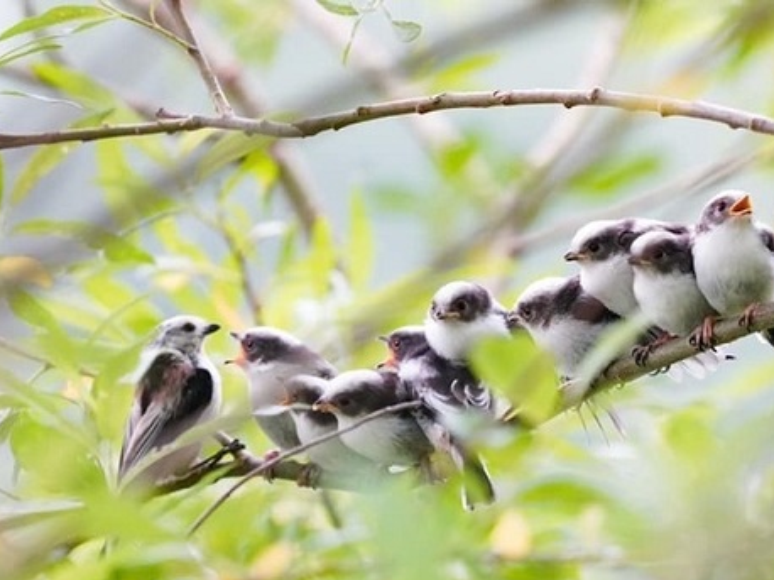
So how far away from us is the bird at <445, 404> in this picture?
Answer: Estimated at 1010 millimetres.
